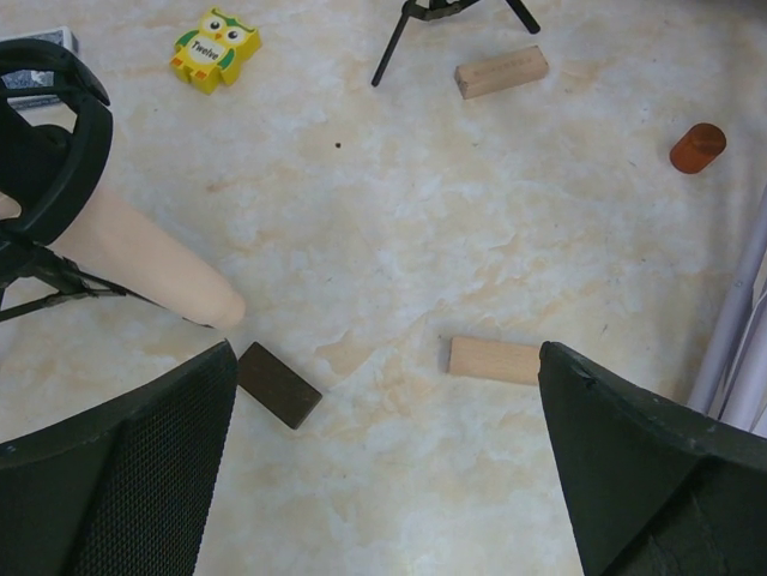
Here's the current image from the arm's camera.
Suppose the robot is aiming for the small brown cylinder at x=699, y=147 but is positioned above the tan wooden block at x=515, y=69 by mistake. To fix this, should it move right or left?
right
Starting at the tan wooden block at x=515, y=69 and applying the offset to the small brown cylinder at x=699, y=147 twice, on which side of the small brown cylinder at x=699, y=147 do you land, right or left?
right
